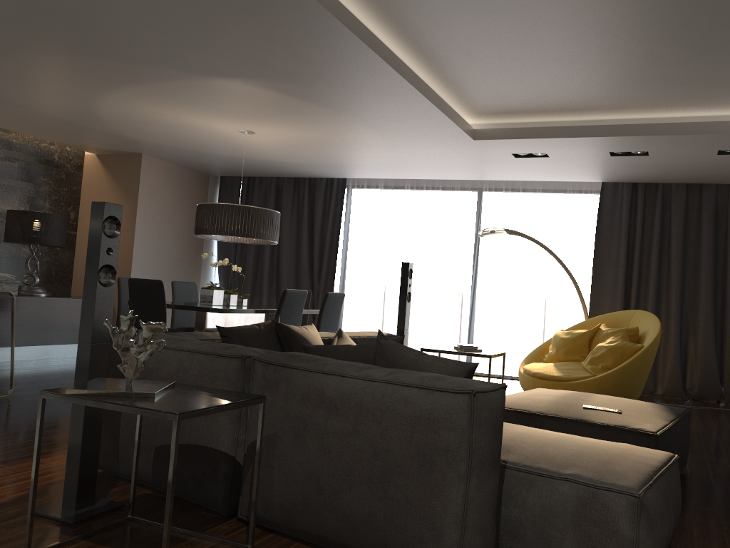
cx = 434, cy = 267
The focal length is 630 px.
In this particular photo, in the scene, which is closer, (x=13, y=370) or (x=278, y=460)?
(x=278, y=460)

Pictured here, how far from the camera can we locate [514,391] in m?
7.04

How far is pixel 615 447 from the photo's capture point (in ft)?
8.46

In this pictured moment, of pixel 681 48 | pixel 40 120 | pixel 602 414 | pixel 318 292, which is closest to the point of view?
pixel 602 414

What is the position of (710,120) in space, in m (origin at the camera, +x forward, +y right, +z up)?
(5.35, 2.36, 1.25)

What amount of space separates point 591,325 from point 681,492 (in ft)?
10.3

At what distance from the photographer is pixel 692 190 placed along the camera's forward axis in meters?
7.39

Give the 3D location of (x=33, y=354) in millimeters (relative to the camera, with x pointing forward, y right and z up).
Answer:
(6839, -4372, -943)

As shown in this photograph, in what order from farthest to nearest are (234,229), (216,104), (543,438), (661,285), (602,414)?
(661,285), (234,229), (216,104), (602,414), (543,438)

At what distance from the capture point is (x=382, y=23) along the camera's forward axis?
157 inches

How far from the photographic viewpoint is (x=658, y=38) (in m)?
3.91

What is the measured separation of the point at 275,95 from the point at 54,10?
65.2 inches

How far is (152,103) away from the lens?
18.0 ft

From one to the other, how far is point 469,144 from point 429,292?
2.79 meters

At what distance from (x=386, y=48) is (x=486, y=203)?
4.37m

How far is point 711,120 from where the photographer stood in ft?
17.6

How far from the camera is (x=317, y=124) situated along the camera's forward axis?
19.1 feet

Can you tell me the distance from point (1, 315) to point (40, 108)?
2.18 meters

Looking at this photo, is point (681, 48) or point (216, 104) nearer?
point (681, 48)

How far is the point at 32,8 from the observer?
369cm

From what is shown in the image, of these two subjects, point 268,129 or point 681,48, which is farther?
point 268,129

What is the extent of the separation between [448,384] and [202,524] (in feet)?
4.01

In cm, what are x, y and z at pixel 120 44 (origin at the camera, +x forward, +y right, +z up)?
(416, -208, 148)
